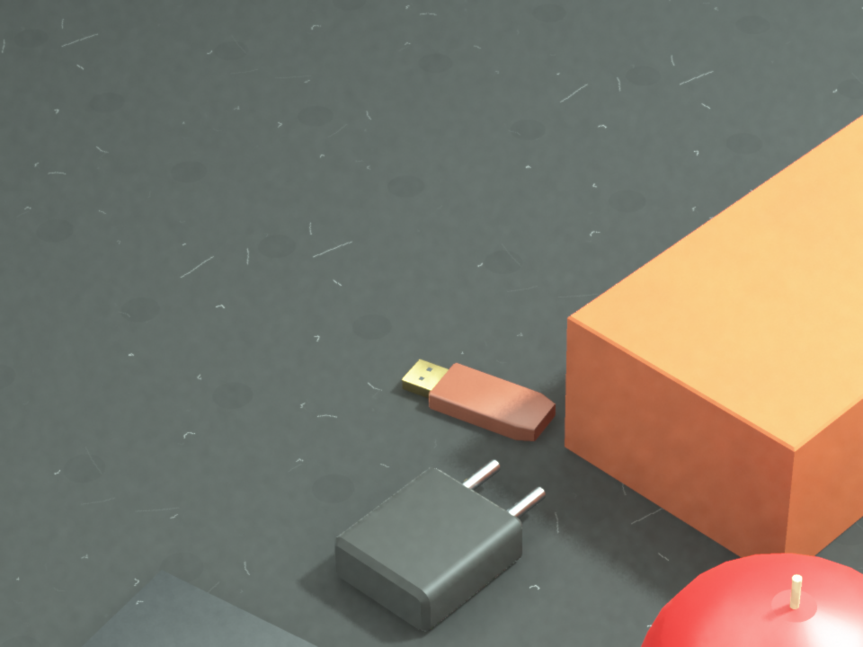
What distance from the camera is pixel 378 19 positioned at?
1.035 meters

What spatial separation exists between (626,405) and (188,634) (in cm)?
15.3

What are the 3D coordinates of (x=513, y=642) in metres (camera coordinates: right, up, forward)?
(0.025, -0.095, 0.770)

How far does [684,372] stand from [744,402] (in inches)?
0.86

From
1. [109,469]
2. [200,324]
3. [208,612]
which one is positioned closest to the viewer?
[208,612]

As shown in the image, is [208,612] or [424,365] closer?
[208,612]

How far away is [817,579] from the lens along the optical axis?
0.683 metres

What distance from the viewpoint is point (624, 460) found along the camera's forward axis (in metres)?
0.815

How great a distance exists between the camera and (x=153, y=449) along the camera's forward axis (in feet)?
2.751

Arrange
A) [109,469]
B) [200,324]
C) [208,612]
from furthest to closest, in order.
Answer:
[200,324], [109,469], [208,612]

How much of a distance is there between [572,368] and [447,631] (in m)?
0.096

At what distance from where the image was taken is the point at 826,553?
0.796 meters

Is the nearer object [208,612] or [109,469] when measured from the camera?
[208,612]

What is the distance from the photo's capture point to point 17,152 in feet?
3.177

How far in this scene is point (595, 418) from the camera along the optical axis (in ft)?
2.674

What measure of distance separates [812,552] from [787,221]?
0.368ft

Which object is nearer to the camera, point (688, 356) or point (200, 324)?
point (688, 356)

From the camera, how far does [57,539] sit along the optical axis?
80.7 cm

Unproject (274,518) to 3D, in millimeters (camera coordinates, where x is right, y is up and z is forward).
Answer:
(-50, -62, 813)

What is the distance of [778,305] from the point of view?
0.802m

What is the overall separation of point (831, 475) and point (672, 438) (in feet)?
0.163

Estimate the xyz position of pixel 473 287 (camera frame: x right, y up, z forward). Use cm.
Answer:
(1.5, 1.3, 90.1)

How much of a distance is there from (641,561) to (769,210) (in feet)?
0.418
